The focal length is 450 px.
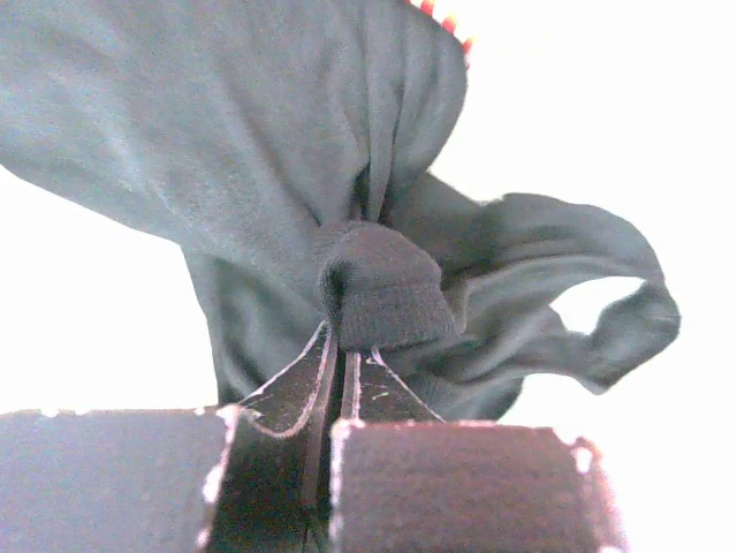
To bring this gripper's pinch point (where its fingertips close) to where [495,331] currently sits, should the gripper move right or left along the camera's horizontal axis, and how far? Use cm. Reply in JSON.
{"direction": "right", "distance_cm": 7.2}

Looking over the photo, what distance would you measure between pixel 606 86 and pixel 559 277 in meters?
0.124

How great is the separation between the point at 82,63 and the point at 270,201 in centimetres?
9.0

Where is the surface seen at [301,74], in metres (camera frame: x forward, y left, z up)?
(0.186, 0.027, 0.085)

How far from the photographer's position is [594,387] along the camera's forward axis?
0.872ft

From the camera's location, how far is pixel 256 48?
18.1 cm

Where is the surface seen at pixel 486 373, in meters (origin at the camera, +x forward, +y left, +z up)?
(0.233, -0.062, -0.049)

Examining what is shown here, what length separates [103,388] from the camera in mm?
220

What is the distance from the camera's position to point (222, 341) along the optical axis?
0.710 feet

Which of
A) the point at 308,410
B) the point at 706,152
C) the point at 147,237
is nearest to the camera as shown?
the point at 308,410

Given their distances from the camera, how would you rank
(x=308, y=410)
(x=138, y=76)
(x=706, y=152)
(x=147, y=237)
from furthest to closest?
(x=706, y=152) → (x=147, y=237) → (x=138, y=76) → (x=308, y=410)

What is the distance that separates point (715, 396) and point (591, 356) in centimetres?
13.1

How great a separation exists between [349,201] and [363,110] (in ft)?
0.128

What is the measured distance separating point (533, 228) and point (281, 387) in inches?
7.40

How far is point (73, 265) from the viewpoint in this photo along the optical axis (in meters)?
0.211

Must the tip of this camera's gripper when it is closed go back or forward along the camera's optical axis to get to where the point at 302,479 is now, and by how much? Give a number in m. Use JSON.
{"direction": "back", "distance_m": 0.095}

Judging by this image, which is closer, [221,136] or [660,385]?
[221,136]

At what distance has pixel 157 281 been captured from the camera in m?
0.220

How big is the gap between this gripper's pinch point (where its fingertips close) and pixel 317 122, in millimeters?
93

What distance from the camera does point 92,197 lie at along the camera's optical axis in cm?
19.3

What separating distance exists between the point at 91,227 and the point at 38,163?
0.115 feet

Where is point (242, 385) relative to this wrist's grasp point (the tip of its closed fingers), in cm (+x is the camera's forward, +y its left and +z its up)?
(6.5, 5.3, -3.3)

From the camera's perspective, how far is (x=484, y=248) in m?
0.233

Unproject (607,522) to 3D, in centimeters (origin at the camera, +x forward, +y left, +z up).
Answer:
(2.9, -1.6, -1.6)

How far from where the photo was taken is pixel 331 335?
0.410ft

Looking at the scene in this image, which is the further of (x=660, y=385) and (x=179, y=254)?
(x=660, y=385)

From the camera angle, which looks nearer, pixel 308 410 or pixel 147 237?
pixel 308 410
